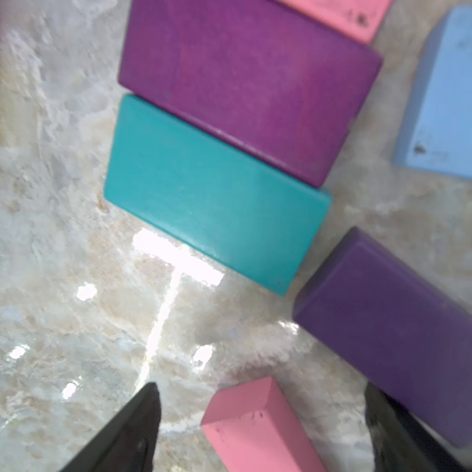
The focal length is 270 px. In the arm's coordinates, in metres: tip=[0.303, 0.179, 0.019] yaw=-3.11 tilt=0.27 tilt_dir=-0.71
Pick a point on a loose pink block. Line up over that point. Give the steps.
Loose pink block: at (257, 436)
Spot straight below the gripper: (268, 396)
Offset right in the image ≈ -0.002 m
Offset up in the image ≈ -0.013 m
Image right, in the arm's axes = (cos(yaw), sin(yaw)) = (cos(-3.11), sin(-3.11)) = (-1.000, -0.032)
Image up, in the arm's axes = (-sin(yaw), cos(yaw)) = (0.032, -1.000)
Move = offset right · image right + offset up · image up = -0.002 · (-1.000, -0.032) + (-0.013) · (0.032, -1.000) = (0.002, 0.013) m
Target = tip + move = (0.303, 0.179) + (0.002, 0.013) = (0.305, 0.192) m
Length of the move = √(0.002² + 0.013²) = 0.013 m
Already lined up (within 0.02 m)? 0.013 < 0.02, so yes
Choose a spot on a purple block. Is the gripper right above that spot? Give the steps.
Purple block: at (416, 356)
Spot straight below the gripper: (268, 396)
Offset right in the image ≈ 0.043 m
Offset up in the image ≈ 0.027 m
Image right, in the arm's axes = (cos(yaw), sin(yaw)) = (cos(-3.11), sin(-3.11)) = (-1.000, -0.032)
Image up, in the arm's axes = (-sin(yaw), cos(yaw)) = (0.032, -1.000)
Move = offset right · image right + offset up · image up = 0.043 · (-1.000, -0.032) + 0.027 · (0.032, -1.000) = (-0.042, -0.028) m
Target = tip + move = (0.303, 0.179) + (-0.042, -0.028) = (0.261, 0.151) m
Length of the move = √((-0.042)² + (-0.028)²) = 0.050 m
Lined up (within 0.02 m)? 0.050 ≥ 0.02, so no
